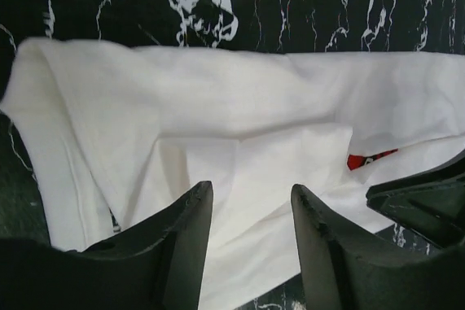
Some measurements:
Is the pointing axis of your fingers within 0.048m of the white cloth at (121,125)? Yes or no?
no

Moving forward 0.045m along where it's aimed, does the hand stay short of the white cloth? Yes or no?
yes

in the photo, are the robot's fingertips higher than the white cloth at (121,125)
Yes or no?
no

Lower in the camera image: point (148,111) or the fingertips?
the fingertips

